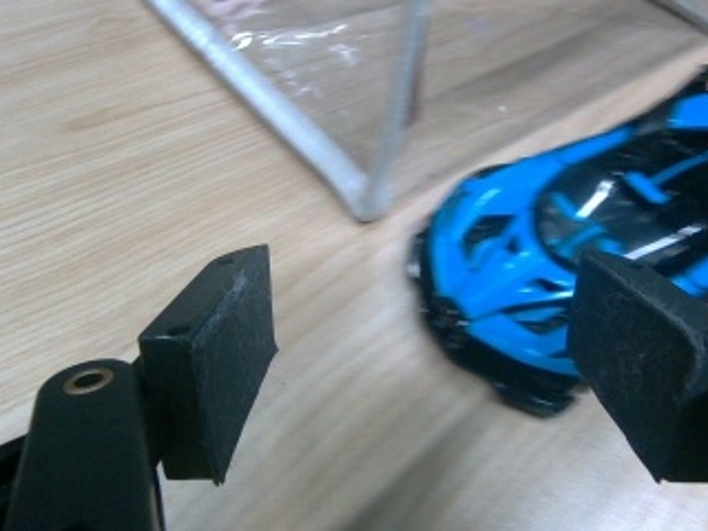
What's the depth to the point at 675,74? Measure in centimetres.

The point at 675,74 sits about 22.6 cm away.

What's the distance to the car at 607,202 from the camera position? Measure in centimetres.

About 14.4 cm.

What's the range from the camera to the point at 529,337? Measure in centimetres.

Looks like 12.8 cm.

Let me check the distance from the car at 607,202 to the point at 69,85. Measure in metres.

They're about 0.202 m apart.

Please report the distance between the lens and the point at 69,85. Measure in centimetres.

It's about 19.2 cm away.

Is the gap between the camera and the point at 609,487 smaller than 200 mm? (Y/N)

Y.

